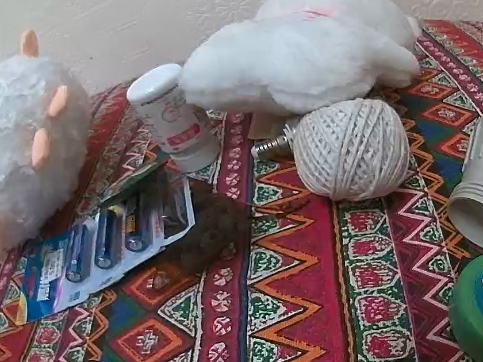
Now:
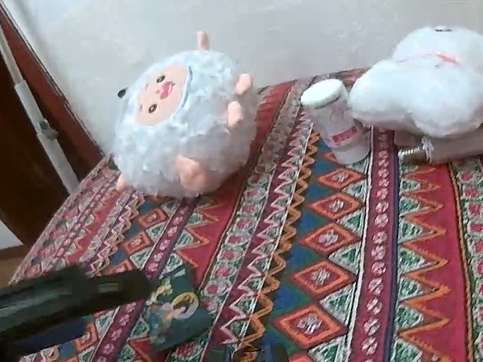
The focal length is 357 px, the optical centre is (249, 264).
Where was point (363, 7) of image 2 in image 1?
out of view
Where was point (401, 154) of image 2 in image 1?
[256, 150]
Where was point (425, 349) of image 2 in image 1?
out of view
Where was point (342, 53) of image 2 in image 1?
[206, 38]
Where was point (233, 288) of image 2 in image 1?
[53, 361]
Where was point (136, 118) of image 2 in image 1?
out of view
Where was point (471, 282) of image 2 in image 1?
[356, 335]
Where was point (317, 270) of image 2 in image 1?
[143, 333]
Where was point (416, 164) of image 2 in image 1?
[277, 161]
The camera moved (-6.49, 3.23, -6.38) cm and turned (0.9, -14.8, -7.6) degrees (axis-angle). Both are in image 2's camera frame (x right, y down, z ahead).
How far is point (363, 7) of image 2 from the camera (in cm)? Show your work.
In image 1: out of view, so can't triangulate
Depth by eye: about 48.1 cm
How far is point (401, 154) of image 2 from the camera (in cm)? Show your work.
In image 1: (256, 150)
Lens distortion: too large to triangulate
Depth by eye: about 29.7 cm
